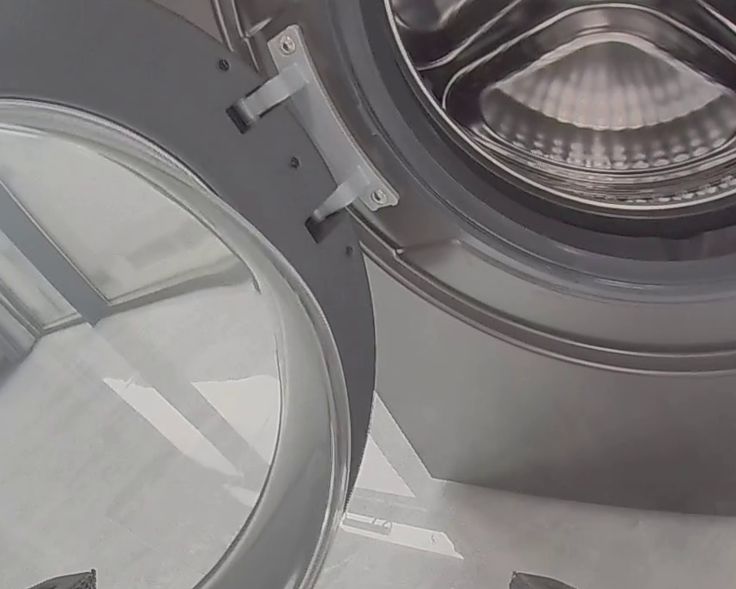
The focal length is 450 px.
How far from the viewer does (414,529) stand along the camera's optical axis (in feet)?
1.755

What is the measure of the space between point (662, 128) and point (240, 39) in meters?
0.426

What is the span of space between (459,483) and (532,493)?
10.5 cm

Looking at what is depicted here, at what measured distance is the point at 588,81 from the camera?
17.81 inches

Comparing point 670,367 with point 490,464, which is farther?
point 490,464

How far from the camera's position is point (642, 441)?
1.152 ft

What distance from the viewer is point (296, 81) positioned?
263 millimetres

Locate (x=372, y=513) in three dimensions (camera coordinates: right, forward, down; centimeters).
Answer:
(1.3, 58.1, 30.4)

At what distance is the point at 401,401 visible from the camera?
0.461 m

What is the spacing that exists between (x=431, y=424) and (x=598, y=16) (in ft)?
1.509

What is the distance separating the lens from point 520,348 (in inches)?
13.39

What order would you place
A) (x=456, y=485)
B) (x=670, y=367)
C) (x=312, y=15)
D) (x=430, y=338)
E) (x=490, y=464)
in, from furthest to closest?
(x=456, y=485)
(x=490, y=464)
(x=430, y=338)
(x=670, y=367)
(x=312, y=15)

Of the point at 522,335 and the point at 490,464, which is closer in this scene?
the point at 522,335

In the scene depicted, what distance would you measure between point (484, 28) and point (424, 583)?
63.3 centimetres

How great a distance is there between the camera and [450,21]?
472 mm

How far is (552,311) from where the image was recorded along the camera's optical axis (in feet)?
1.024

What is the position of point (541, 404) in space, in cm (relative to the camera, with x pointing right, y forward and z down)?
(15.3, 37.4, 9.1)

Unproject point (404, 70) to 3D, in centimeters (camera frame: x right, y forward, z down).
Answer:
(2.6, 28.0, -14.5)

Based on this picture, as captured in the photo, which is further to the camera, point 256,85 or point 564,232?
point 564,232

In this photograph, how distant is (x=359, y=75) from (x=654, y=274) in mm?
213

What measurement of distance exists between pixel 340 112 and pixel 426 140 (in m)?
0.057

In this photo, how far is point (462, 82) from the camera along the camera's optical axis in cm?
51.5

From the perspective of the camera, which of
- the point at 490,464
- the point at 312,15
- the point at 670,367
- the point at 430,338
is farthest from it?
the point at 490,464
